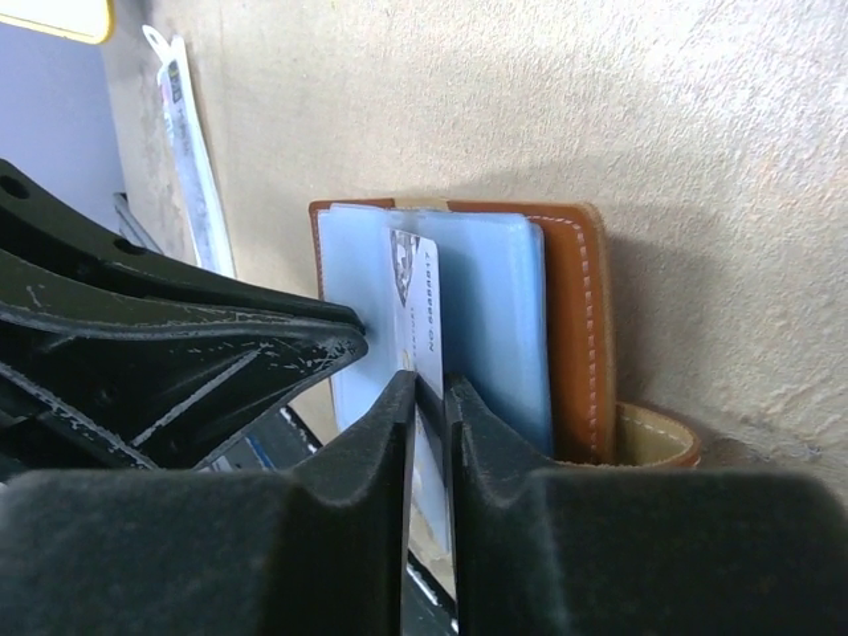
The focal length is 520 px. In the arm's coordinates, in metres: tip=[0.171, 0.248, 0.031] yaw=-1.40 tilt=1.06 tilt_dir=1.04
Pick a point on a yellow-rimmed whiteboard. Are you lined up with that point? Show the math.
Yellow-rimmed whiteboard: at (86, 20)
Where the gripper would land if it went straight down: (482, 364)
Offset right in the picture ≈ -0.359 m
Offset up in the picture ≈ 0.159 m
Picture right, in the arm's axes = (cos(yaw), sin(yaw)) = (cos(-1.40), sin(-1.40)) = (0.170, -0.985)
Picture up, in the arm's axes = (-sin(yaw), cos(yaw)) = (0.985, 0.170)
Move = offset right × picture right + offset up × picture up = -0.359 × (0.170, -0.985) + 0.159 × (0.985, 0.170) = (0.096, 0.381) m
Goal = tip + move = (0.171, 0.248) + (0.096, 0.381) = (0.267, 0.629) m
Distance to move = √(0.096² + 0.381²) = 0.393 m
Lined up (within 0.02 m)? 0.393 ≥ 0.02, so no
